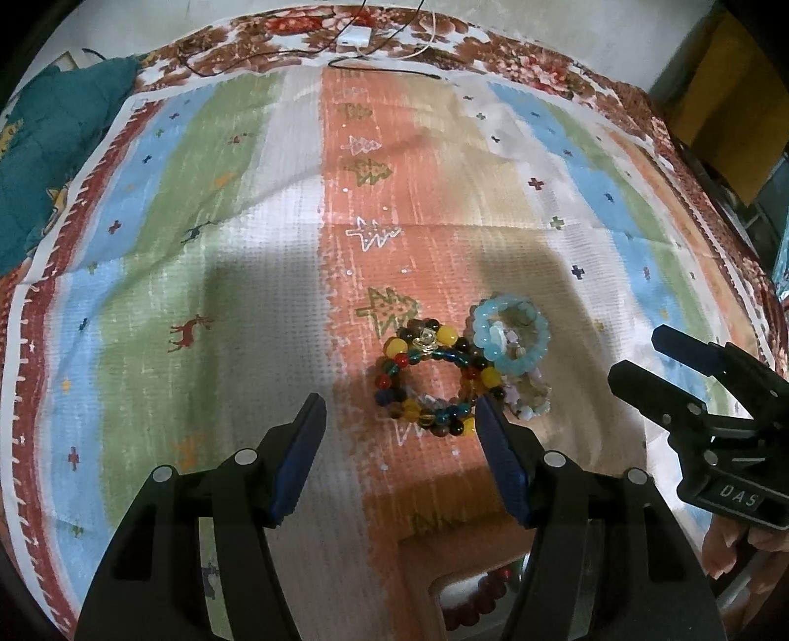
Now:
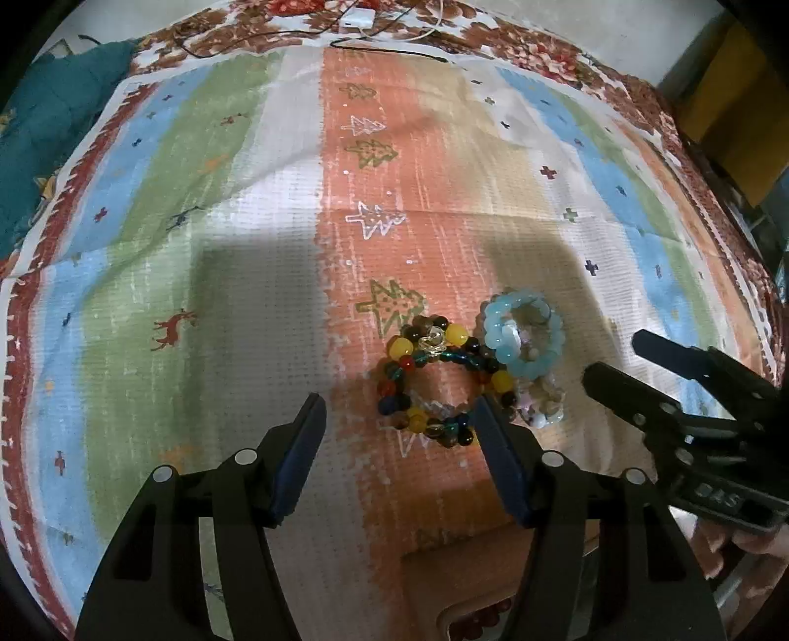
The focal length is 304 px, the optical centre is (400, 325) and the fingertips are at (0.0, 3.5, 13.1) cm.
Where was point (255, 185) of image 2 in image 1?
[262, 202]
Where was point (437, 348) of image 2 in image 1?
[429, 347]
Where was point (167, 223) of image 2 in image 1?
[182, 236]
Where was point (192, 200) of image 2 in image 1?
[204, 215]
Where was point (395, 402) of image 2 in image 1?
[392, 394]
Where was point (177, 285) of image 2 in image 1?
[193, 293]
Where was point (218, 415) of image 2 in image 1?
[231, 408]
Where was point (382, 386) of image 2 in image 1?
[379, 380]
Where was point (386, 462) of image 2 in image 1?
[383, 450]
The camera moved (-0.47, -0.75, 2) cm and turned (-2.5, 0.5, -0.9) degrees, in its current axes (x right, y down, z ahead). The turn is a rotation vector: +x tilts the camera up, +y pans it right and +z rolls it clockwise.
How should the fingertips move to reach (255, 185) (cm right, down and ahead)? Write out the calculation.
Same point in image 1: (262, 202)
Lens distortion: too large to triangulate
Estimated depth ≈ 18.1 cm
Right of the camera ≈ -10.3 cm
Down from the camera ≈ -10.0 cm
From the fingertips = (right, down, depth) - fingertips = (-10.3, -10.0, 18.1) - (0.0, 3.5, 13.1) = (-10.3, -13.5, 5.0) cm
Between the fingers? no
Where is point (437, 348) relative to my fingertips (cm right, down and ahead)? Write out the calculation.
Same point in image 1: (429, 347)
Lens distortion: small
Without the rotation = (429, 347) rotated by (2.5, -0.5, 0.9) degrees = (426, 334)
Disparity in y = 334 - 348 = -14 px
Pixels from centre = 334 - 325 = 9 px
Depth = (focal length · move down - pixels from centre · move ahead) / disparity = (304 · (-0.75) - 9 · 2) / (-14) = (-228 - 18) / (-14) = -246 / (-14) = 17.6 cm
Right of the camera = (x - centre x) · depth / focal length = (437 - 400) · 17.6 / 304 = 2.1 cm
Down from the camera = (y - centre y) · depth / focal length = (348 - 325) · 17.6 / 304 = 1.3 cm
From the fingertips = (right, down, depth) - fingertips = (2.1, 1.3, 17.6) - (0.0, 3.5, 13.1) = (2.1, -2.2, 4.5) cm
Between the fingers? no
